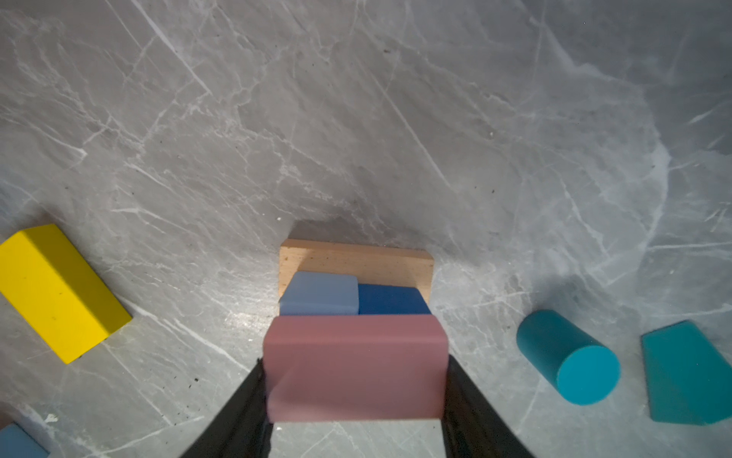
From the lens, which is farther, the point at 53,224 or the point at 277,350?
the point at 53,224

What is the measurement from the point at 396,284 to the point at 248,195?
86 millimetres

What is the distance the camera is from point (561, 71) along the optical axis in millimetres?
124

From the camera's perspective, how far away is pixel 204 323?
0.14 m

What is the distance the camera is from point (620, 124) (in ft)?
0.42

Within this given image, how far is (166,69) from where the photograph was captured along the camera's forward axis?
121 mm

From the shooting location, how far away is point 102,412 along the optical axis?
0.504ft

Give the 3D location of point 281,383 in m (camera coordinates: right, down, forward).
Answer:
(-0.024, 0.048, 0.081)

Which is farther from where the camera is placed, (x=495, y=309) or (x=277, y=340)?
(x=495, y=309)

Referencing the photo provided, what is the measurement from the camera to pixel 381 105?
0.12m

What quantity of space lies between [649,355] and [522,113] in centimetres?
15.1

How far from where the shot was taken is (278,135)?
127mm

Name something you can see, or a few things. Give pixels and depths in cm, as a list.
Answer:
- dark blue cube [389, 299]: 11.1 cm
- tan plank [357, 257]: 12.3 cm
- pink slab [354, 366]: 8.1 cm
- light blue cube [319, 293]: 10.3 cm

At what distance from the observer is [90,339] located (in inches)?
5.06

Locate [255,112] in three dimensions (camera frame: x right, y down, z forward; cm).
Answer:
(-5.0, -5.0, 12.5)

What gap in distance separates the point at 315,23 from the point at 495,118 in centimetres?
9.6

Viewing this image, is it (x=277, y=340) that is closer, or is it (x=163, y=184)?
(x=277, y=340)

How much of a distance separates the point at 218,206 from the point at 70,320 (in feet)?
0.29
